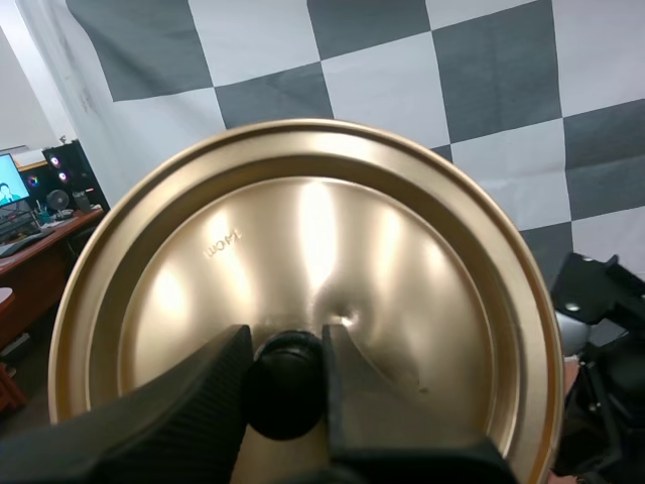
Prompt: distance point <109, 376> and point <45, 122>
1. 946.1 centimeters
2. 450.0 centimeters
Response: 2

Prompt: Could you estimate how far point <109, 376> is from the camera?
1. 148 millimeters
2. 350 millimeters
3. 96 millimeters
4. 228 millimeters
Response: 1

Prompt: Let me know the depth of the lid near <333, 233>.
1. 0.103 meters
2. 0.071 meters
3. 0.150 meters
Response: 3

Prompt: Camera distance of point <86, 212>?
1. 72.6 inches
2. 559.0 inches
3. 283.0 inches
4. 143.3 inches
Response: 4

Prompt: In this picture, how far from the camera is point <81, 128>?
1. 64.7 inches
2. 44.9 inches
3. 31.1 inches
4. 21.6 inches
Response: 4

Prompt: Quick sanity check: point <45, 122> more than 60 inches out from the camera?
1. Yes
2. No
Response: 1

